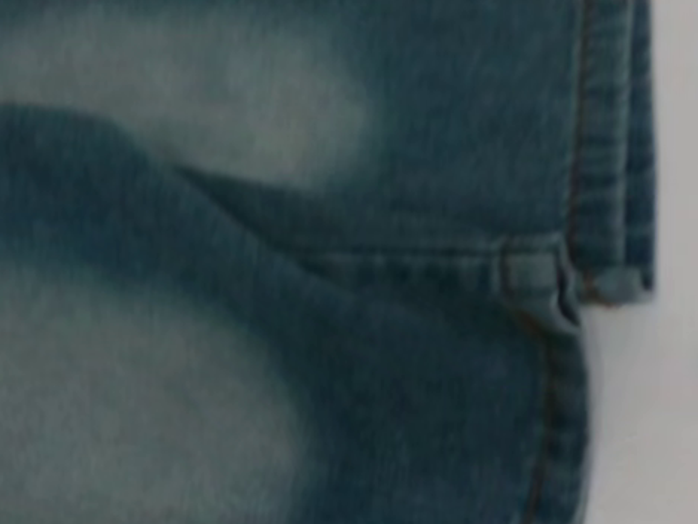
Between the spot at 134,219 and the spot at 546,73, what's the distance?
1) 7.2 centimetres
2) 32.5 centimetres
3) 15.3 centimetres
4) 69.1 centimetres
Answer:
3
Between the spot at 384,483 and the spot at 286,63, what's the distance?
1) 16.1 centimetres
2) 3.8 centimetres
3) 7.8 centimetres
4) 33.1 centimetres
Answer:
1
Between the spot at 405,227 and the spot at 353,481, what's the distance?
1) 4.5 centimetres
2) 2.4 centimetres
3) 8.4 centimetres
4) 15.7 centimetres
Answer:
3
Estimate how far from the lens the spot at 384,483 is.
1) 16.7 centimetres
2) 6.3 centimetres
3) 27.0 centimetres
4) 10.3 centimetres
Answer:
3
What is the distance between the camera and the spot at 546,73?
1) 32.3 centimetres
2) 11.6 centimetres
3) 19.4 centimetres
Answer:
1
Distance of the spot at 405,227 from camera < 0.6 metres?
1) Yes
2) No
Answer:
1
